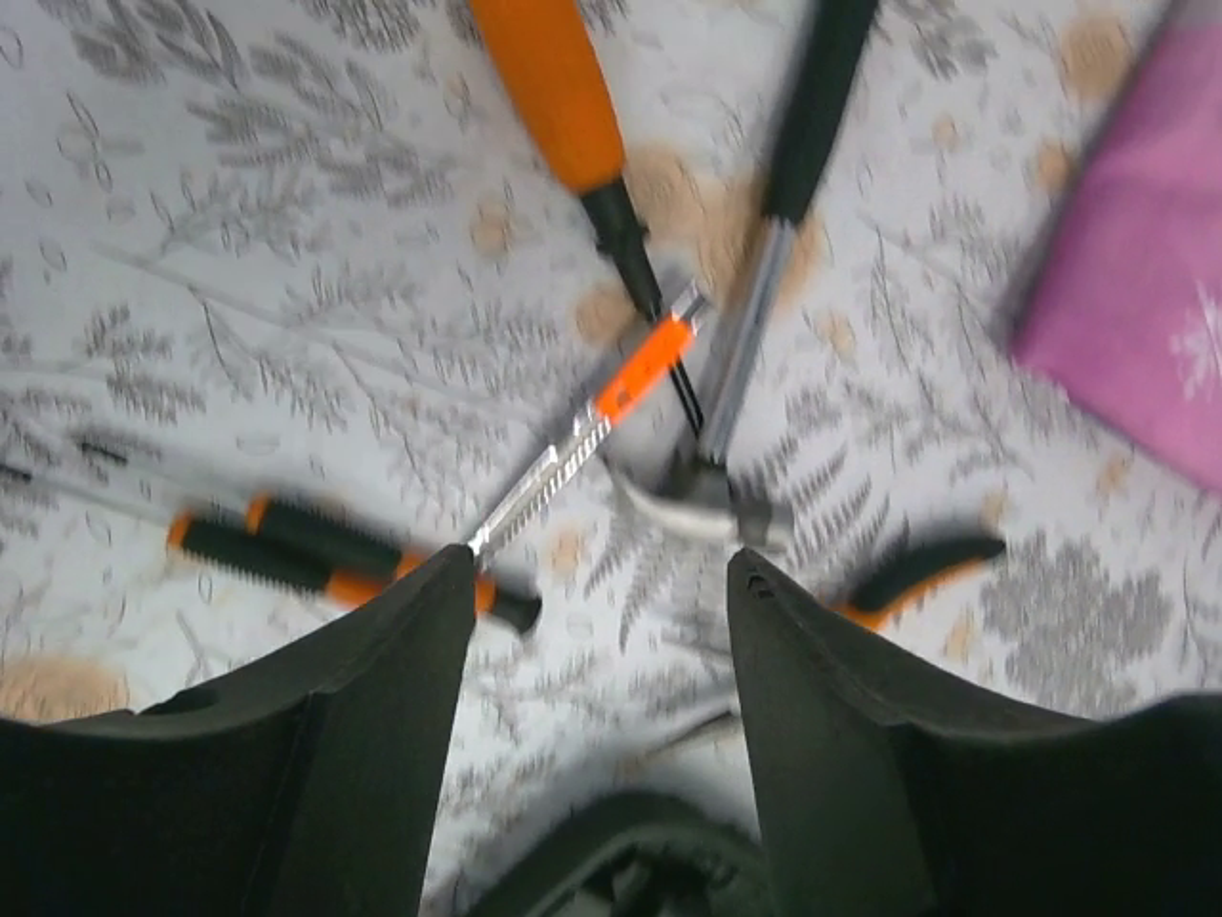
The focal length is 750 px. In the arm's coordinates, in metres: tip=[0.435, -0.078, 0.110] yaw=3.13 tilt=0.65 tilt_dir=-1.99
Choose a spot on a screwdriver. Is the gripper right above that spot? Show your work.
Screwdriver: at (537, 39)
Where the gripper would land: (513, 442)
Gap right in the image ~ 0.006 m
Gap up in the image ~ 0.112 m
Image right, in the arm's axes = (cos(yaw), sin(yaw)) = (cos(3.13), sin(3.13)) = (-1.000, 0.012)
Image up, in the arm's axes = (-sin(yaw), cos(yaw)) = (-0.012, -1.000)
Move = gap right * image right + gap up * image up = 0.006 * (-1.000, 0.012) + 0.112 * (-0.012, -1.000) = (-0.007, -0.112) m
Target = tip + move = (0.435, -0.078) + (-0.007, -0.112) = (0.428, -0.190) m
Length of the move = sqrt((-0.007)**2 + (-0.112)**2) = 0.112 m
Lined up (within 0.02 m)? 0.112 >= 0.02, so no
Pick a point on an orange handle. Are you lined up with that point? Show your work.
Orange handle: at (673, 335)
Where the gripper would land: (513, 442)
Gap right in the image ~ 0.047 m
Gap up in the image ~ 0.036 m
Image right, in the arm's axes = (cos(yaw), sin(yaw)) = (cos(3.13), sin(3.13)) = (-1.000, 0.012)
Image up, in the arm's axes = (-sin(yaw), cos(yaw)) = (-0.012, -1.000)
Move = gap right * image right + gap up * image up = 0.047 * (-1.000, 0.012) + 0.036 * (-0.012, -1.000) = (-0.047, -0.035) m
Target = tip + move = (0.435, -0.078) + (-0.047, -0.035) = (0.388, -0.113) m
Length of the move = sqrt((-0.047)**2 + (-0.035)**2) = 0.059 m
Lined up (within 0.02 m)? 0.059 >= 0.02, so no
